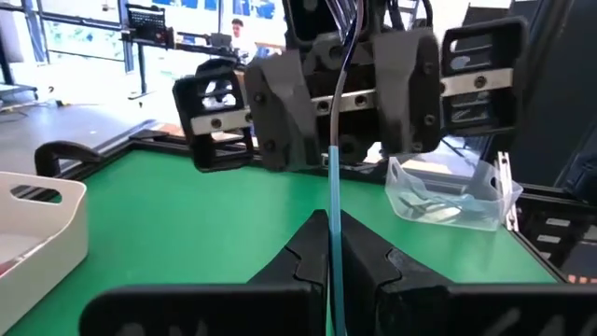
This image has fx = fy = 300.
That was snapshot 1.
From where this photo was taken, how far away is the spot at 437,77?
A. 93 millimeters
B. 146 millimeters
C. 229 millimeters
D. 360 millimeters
B
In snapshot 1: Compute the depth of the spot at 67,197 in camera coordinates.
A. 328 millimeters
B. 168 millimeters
A
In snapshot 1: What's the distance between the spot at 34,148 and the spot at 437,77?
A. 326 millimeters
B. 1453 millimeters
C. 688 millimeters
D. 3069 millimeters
D
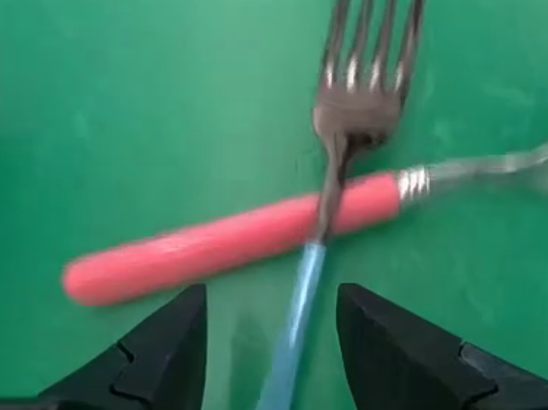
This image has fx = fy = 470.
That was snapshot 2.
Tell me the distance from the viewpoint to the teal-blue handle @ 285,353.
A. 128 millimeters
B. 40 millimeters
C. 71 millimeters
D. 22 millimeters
A
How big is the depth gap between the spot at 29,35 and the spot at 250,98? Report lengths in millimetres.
27 millimeters
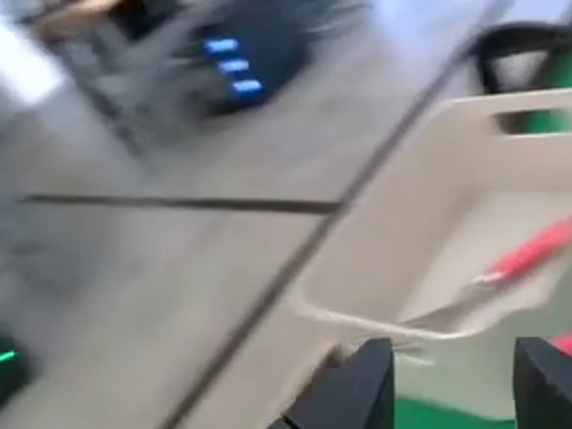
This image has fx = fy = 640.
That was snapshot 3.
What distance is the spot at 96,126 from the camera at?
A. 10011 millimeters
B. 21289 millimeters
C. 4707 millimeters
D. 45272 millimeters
C
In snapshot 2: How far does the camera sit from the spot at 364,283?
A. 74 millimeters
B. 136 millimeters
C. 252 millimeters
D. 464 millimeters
B
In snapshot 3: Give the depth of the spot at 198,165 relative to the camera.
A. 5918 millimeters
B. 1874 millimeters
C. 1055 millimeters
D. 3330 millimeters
D
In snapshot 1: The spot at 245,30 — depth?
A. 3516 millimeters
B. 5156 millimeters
A
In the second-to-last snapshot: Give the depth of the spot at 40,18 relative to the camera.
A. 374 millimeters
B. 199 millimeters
B
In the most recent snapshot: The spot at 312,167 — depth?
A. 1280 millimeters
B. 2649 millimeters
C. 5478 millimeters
B
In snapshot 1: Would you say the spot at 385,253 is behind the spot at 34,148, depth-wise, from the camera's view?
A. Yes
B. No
B
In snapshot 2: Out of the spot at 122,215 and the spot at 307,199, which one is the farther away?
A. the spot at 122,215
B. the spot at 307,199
A
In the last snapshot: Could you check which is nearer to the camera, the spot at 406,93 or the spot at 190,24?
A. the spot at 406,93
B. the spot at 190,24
A
